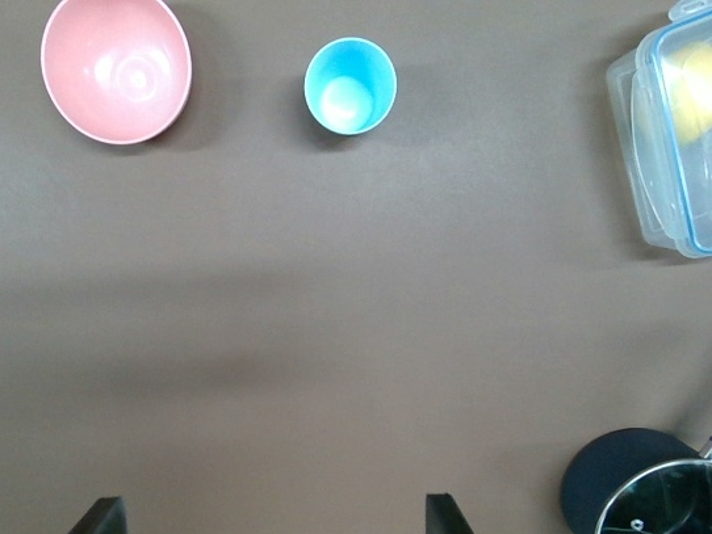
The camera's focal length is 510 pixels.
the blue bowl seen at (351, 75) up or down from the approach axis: up
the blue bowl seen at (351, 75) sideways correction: right by 5.2cm
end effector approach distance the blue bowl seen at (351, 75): 35.0cm
